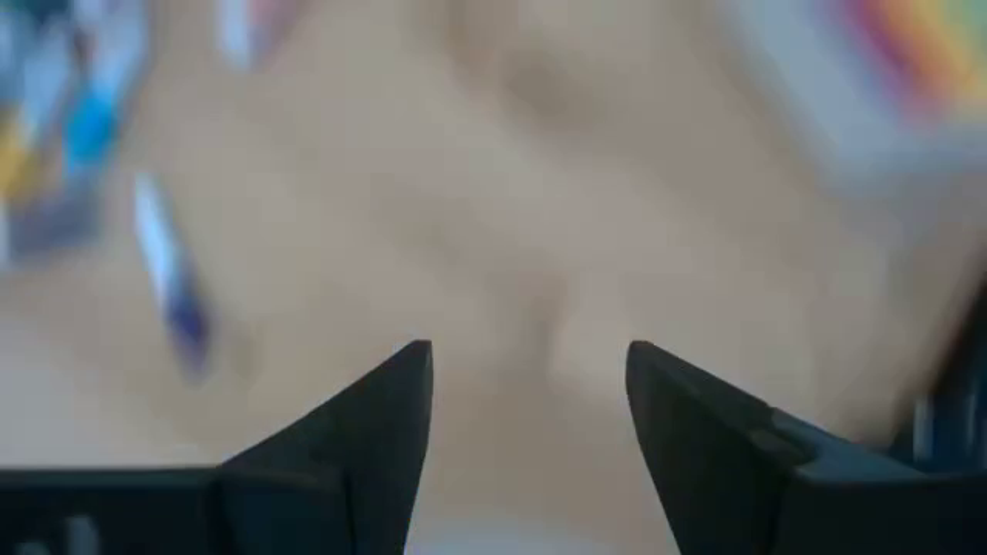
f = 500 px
Ignoring sideways offset, the blue marker near (x=165, y=259) is ahead of the fingertips along the gripper's axis by 5.5 inches.
To line the gripper up with the blue marker near (x=165, y=259), it needs to move 6.8 inches left.
